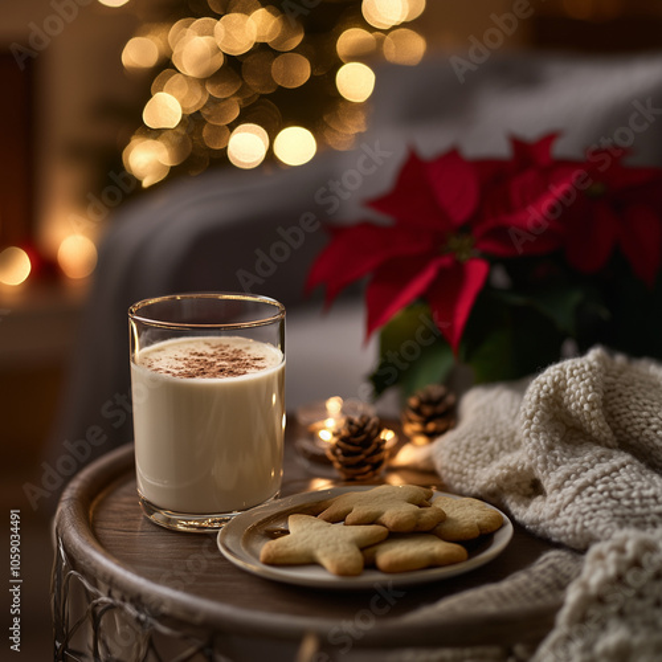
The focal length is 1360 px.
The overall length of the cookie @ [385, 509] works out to 0.065 m.
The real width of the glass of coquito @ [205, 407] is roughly 0.086 m.
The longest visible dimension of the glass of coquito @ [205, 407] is 0.138 m.
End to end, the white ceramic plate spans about 0.150 m.
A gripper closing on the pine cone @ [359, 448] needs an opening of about 0.042 m.
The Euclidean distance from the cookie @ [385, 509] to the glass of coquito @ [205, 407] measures 0.116 m.
